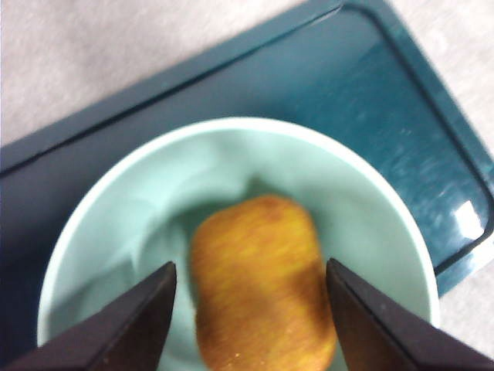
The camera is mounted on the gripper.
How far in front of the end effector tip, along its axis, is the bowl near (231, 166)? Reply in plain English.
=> The approach-axis offset between the TCP and the bowl is 3.5 cm.
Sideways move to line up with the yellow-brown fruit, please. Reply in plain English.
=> The left-right offset of the yellow-brown fruit with respect to the end effector is 0.2 cm right.
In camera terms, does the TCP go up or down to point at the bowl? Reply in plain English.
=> To aim directly at the bowl, the end effector must shift, in its own camera frame, up.
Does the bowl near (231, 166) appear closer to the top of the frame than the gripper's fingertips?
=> Yes.
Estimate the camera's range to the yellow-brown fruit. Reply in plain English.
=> The camera is separated from the yellow-brown fruit by 11.6 cm.
